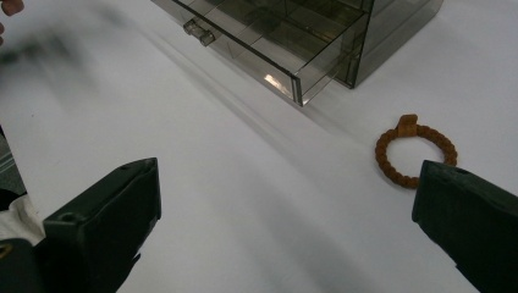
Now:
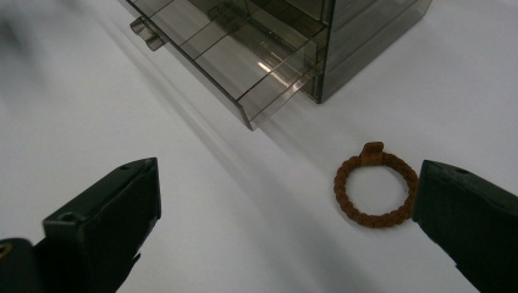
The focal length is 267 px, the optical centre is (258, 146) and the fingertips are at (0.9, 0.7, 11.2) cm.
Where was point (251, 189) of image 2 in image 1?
[298, 163]
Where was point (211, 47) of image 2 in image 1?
[255, 42]
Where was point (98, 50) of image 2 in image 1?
[142, 55]
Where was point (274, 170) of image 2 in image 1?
[317, 146]
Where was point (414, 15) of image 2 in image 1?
[428, 13]
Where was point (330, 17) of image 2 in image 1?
[370, 3]
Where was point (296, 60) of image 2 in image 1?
[333, 48]
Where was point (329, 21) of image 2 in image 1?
[369, 7]
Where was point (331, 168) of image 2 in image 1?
[370, 141]
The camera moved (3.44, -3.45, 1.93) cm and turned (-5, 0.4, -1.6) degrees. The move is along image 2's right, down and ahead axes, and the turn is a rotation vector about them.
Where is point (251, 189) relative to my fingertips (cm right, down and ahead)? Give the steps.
Same point in image 1: (298, 163)
Lens distortion: small
Corrected for the turn = (298, 163) rotated by (5, -0.4, 1.6) degrees = (296, 141)
Parallax in y = 141 - 189 = -48 px
Pixels from centre = 141 - 146 = -5 px
Depth = (focal length · move down - pixels from centre · move ahead) / parallax = (267 · (-3.45) - (-5) · 1.93) / (-48) = (-921.15 - (-9.65)) / (-48) = -911.5 / (-48) = 19.0 cm
Right of the camera = (x - centre x) · depth / focal length = (251 - 258) · 19.0 / 267 = -0.5 cm
Down from the camera = (y - centre y) · depth / focal length = (189 - 146) · 19.0 / 267 = 3.1 cm
Offset = (right, down, depth) - fingertips = (-0.5, 3.1, 19.0) - (0.9, 0.7, 11.2) = (-1.4, 2.4, 7.8) cm
Between the fingers? no
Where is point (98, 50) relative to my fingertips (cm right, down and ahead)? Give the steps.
Same point in image 1: (142, 55)
Lens distortion: small
Corrected for the turn = (142, 55) rotated by (5, -0.4, 1.6) degrees = (139, 24)
Parallax in x = 139 - 98 = 41 px
Pixels from centre = 139 - 258 = -119 px
Depth = (focal length · move right - pixels from centre · move ahead) / parallax = (267 · 3.44 - (-119) · 1.93) / 41 = (918.48 - (-229.67)) / 41 = 1148.15 / 41 = 28.0 cm
Right of the camera ≈ -17.0 cm
Down from the camera ≈ -10.2 cm
Offset = (right, down, depth) - fingertips = (-17.0, -10.2, 28.0) - (0.9, 0.7, 11.2) = (-17.9, -10.9, 16.8) cm
Between the fingers? no
